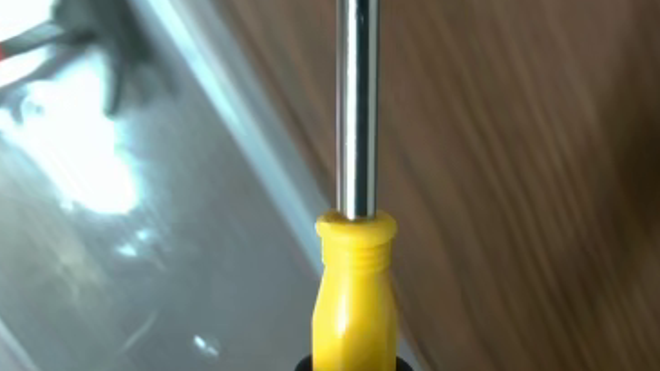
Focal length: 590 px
Prompt: The screwdriver at column 353, row 312 — depth? A rough figure will do. It may not be in the frame, in which case answer 'n/a'.
Response: 3 in

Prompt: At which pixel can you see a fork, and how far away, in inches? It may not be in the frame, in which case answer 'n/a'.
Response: n/a

